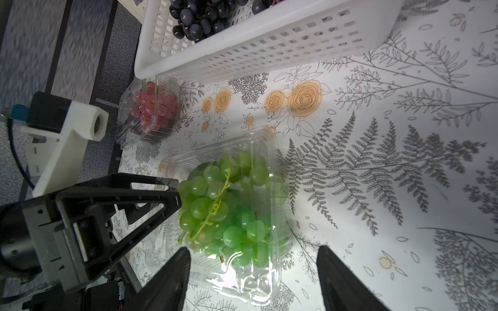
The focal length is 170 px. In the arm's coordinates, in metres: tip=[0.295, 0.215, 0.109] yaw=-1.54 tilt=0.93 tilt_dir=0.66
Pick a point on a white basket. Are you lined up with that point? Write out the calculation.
White basket: at (301, 31)
Where the gripper would land if lowered straight down: (315, 232)
Offset right in the image ≈ 0.028 m (measured parallel to the ground, though from here the point appears left of the landing spot)
Offset up in the image ≈ 0.142 m
Image right, in the arm's axes = (cos(yaw), sin(yaw)) = (cos(-1.54), sin(-1.54)) = (0.031, -1.000)
Image up, in the arm's axes = (-sin(yaw), cos(yaw)) = (1.000, 0.031)
Move = offset right × image right + offset up × image up = 0.028 × (0.031, -1.000) + 0.142 × (1.000, 0.031) = (0.143, -0.024) m
Goal = tip + move = (0.295, 0.215) + (0.143, -0.024) = (0.438, 0.191) m
Distance to move = √(0.143² + (-0.024)²) = 0.145 m
Lined up (within 0.02 m)? 0.145 ≥ 0.02, so no
